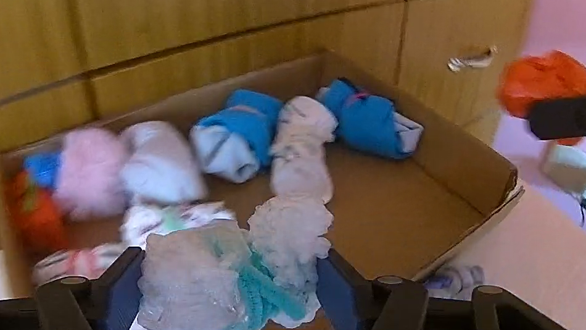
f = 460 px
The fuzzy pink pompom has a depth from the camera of 12 in.
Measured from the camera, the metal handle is 23 in away.
